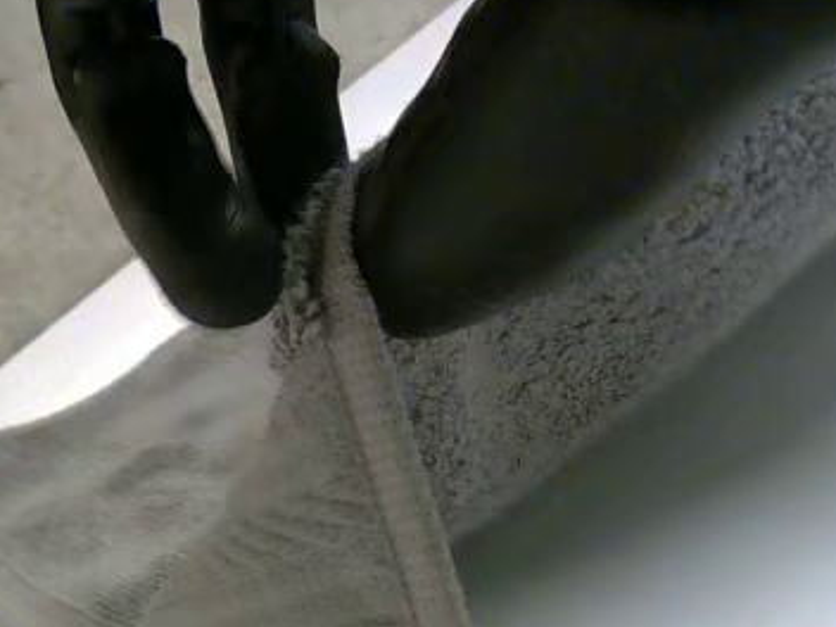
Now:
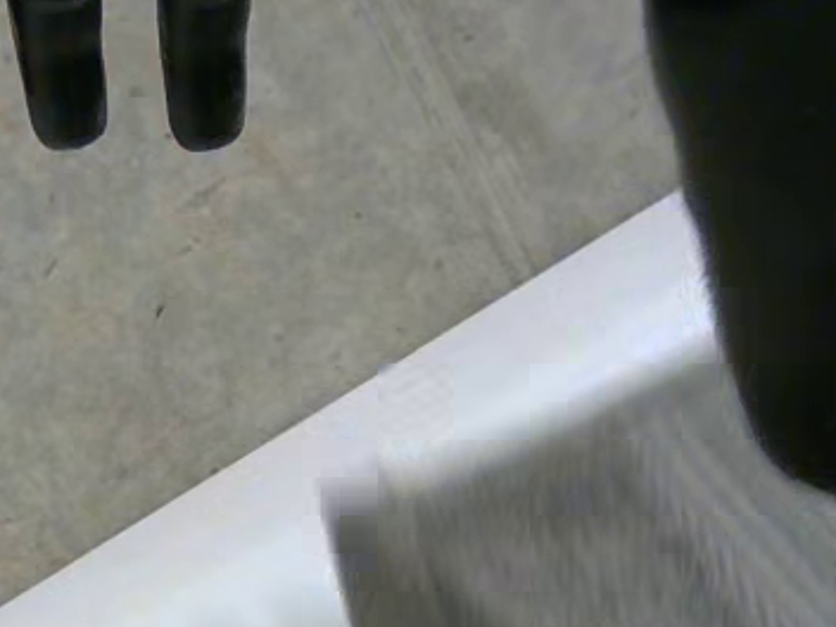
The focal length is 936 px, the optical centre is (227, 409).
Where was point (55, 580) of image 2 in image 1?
out of view
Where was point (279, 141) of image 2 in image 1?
out of view
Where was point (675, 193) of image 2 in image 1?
[101, 287]
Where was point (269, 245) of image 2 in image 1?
out of view
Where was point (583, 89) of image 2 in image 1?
[14, 212]
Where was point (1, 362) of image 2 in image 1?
out of view
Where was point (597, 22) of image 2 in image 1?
[18, 158]
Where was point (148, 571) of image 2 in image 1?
out of view
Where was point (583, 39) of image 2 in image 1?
[8, 173]
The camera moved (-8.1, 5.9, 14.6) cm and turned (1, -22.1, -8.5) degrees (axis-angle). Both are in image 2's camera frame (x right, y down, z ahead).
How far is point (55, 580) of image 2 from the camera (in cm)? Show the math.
In image 1: out of view, so can't triangulate
Depth by eye ≈ 52.0 cm
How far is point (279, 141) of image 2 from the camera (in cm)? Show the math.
In image 1: out of view, so can't triangulate
Depth by eye ≈ 54.3 cm
